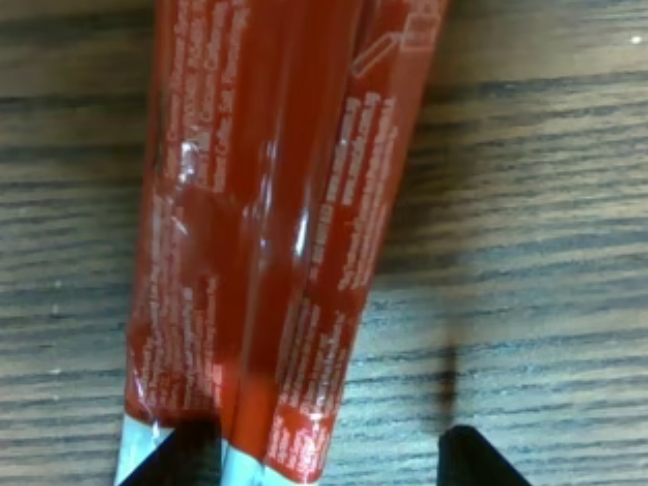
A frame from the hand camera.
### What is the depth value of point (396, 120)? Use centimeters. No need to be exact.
8 centimeters

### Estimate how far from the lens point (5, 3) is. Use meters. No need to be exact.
0.07 meters

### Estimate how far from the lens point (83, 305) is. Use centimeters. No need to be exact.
9 centimeters

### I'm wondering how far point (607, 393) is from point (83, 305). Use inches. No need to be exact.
3 inches

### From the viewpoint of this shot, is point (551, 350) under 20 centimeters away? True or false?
true

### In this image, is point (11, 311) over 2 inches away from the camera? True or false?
true

